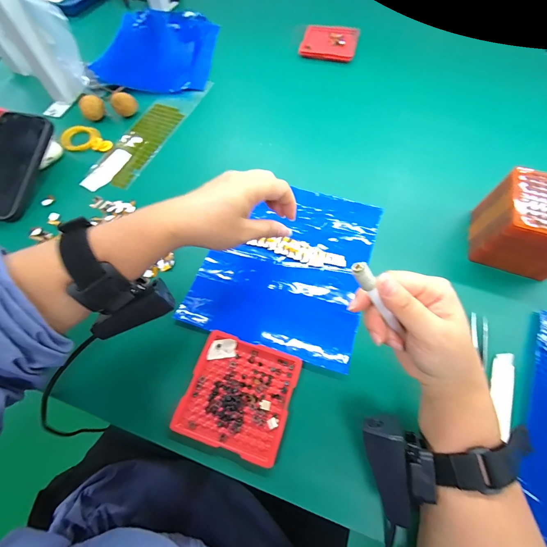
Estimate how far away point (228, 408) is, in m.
0.282
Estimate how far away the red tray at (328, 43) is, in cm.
57.8
